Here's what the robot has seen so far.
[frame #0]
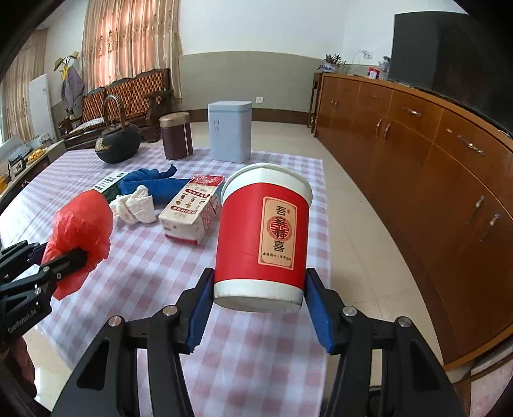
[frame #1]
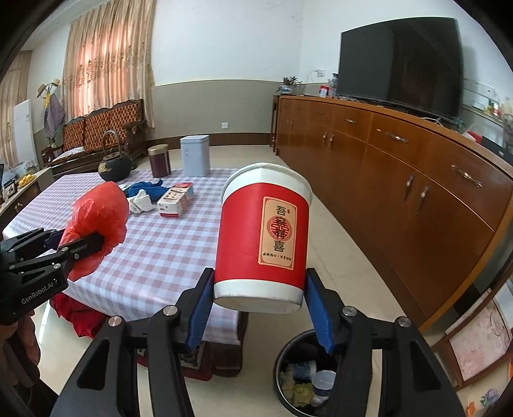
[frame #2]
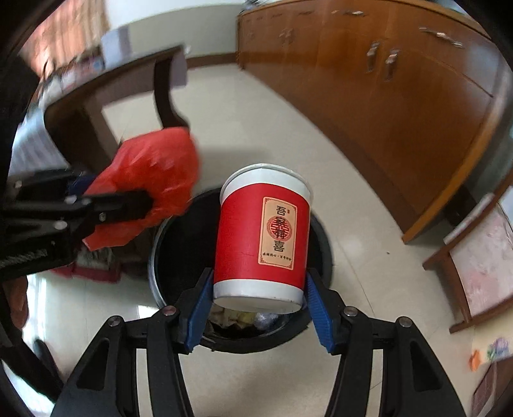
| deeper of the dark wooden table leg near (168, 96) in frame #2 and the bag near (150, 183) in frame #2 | the dark wooden table leg |
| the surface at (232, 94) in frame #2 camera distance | 118.1 centimeters |
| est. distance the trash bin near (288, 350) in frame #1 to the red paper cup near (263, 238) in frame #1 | 39.7 centimeters |
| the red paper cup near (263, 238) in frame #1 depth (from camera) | 9.6 centimeters |
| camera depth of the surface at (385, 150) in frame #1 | 72.0 centimeters |
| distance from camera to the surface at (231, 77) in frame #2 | 150.9 centimeters |
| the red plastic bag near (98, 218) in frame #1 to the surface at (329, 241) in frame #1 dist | 107.4 centimeters |
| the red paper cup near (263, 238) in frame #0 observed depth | 9.6 centimeters |
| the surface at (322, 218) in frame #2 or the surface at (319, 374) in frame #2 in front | the surface at (319, 374) in frame #2 |
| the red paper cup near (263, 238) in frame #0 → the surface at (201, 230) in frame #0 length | 14.6 centimeters |
